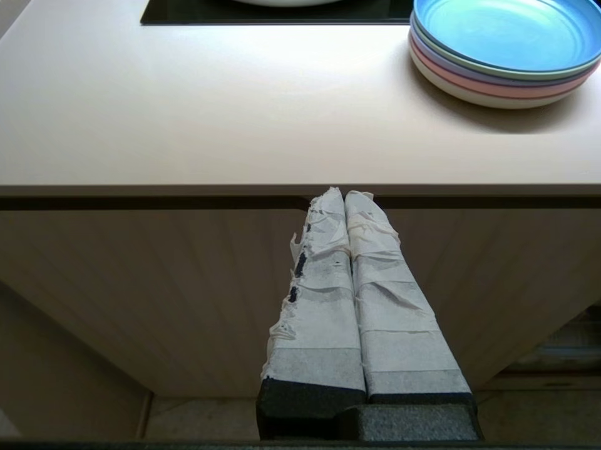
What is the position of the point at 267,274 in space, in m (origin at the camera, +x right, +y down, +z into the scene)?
(-0.040, 0.063, 0.515)

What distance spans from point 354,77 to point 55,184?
33.3 cm

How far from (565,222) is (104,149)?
0.481 meters

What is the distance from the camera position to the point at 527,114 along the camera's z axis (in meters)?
0.430

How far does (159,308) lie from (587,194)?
1.841ft

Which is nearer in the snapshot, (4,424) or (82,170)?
(82,170)

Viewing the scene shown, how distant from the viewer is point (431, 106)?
43.9cm

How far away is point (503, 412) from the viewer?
1.114 metres

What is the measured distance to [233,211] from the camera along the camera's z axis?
15.98 inches

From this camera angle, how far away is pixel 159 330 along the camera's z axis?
2.263 feet

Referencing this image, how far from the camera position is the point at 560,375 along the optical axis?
3.504 feet

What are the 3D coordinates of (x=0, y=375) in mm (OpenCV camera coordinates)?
(-471, 238, 643)

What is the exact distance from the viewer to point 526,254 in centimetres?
46.9

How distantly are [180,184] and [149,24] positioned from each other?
0.294 m

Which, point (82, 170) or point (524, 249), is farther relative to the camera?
point (524, 249)

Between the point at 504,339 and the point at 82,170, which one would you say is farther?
the point at 504,339

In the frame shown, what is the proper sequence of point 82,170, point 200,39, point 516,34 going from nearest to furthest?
point 82,170, point 516,34, point 200,39

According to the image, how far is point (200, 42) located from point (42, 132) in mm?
215

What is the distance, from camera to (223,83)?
46.9cm

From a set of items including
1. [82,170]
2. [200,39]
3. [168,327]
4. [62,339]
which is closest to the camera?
[82,170]

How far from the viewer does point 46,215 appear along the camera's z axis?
0.421m

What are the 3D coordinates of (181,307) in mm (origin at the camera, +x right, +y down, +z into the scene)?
(-175, 123, 606)

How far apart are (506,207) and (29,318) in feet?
2.443
